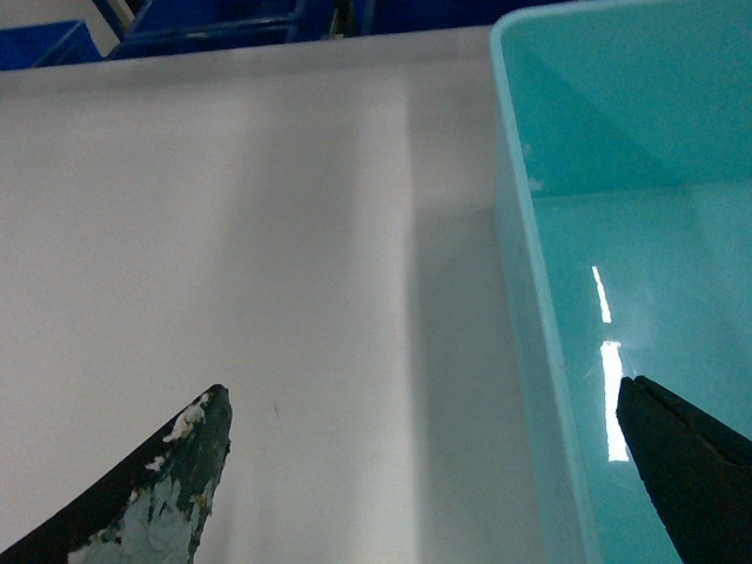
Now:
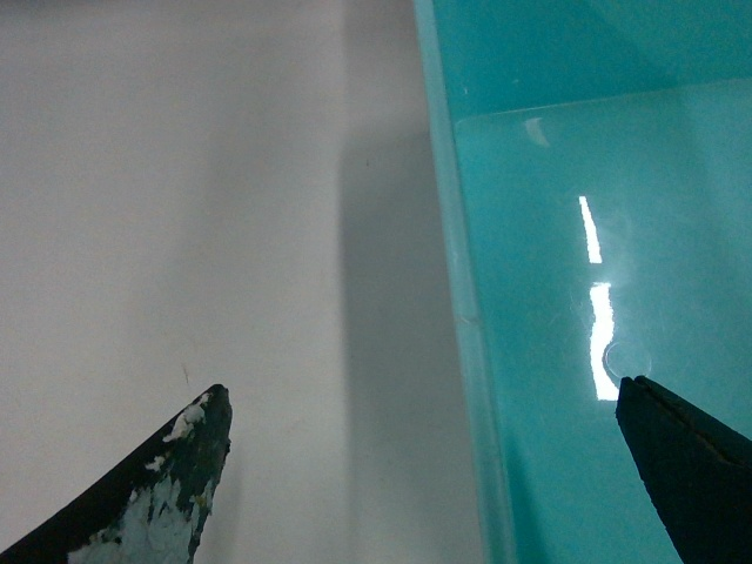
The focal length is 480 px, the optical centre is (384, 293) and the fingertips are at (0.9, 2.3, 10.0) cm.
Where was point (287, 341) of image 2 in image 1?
[364, 384]
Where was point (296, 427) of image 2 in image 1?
[374, 459]
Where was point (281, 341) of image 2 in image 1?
[358, 384]
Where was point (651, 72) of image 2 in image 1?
[662, 172]
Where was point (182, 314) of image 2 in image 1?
[272, 358]
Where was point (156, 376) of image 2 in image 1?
[251, 411]
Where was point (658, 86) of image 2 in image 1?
[669, 184]
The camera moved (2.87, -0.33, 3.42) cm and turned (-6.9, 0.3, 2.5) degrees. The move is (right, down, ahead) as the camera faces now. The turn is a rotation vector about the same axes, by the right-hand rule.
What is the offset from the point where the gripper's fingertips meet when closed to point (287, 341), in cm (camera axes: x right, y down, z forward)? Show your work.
Match in image 1: (364, 384)
Lens distortion: small
With the camera's turn undone = (364, 384) rotated by (6.9, -0.3, -2.5) degrees = (364, 326)
Shift in x = 364 - 287 = 77 px
Pixels from centre = 364 - 384 = -20 px
Depth = (focal length * move right - pixels from centre * move ahead) / shift = (480 * 2.87 - (-20) * 3.42) / 77 = (1377.6 - (-68.4)) / 77 = 1446 / 77 = 18.8 cm
Right of the camera = (x - centre x) * depth / focal length = (287 - 384) * 18.8 / 480 = -3.8 cm
Down from the camera = (y - centre y) * depth / focal length = (341 - 293) * 18.8 / 480 = 1.9 cm
From the fingertips = (right, down, depth) - fingertips = (-3.8, 1.9, 18.8) - (0.9, 2.3, 10.0) = (-4.7, -0.4, 8.8) cm
Between the fingers? no
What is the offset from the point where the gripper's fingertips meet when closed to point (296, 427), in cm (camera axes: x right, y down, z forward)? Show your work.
Match in image 1: (374, 459)
Lens distortion: small
With the camera's turn undone = (374, 459) rotated by (6.9, -0.3, -2.5) degrees = (378, 397)
Shift in x = 378 - 296 = 82 px
Pixels from centre = 378 - 384 = -6 px
Depth = (focal length * move right - pixels from centre * move ahead) / shift = (480 * 2.87 - (-6) * 3.42) / 82 = (1377.6 - (-20.52)) / 82 = 1398.12 / 82 = 17.1 cm
Right of the camera = (x - centre x) * depth / focal length = (296 - 384) * 17.1 / 480 = -3.1 cm
Down from the camera = (y - centre y) * depth / focal length = (427 - 293) * 17.1 / 480 = 4.8 cm
From the fingertips = (right, down, depth) - fingertips = (-3.1, 4.8, 17.1) - (0.9, 2.3, 10.0) = (-4.0, 2.5, 7.1) cm
Between the fingers? no
